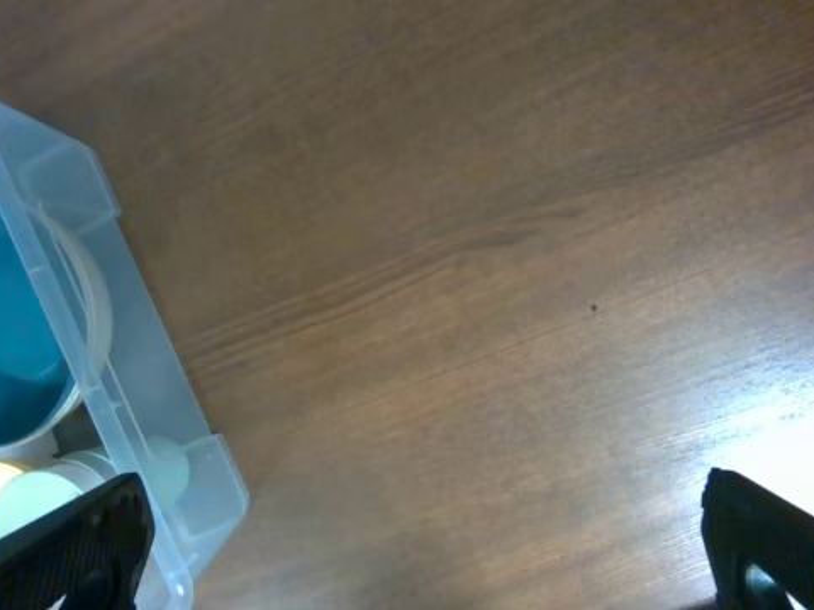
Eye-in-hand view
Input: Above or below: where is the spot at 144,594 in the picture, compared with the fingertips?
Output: The spot at 144,594 appears below the fingertips in the picture.
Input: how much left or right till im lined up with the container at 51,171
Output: Maybe 27.1 cm left.
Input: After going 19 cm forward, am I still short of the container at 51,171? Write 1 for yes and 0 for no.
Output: 1
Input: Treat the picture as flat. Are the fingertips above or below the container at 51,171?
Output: In the picture, the fingertips are below the container at 51,171.
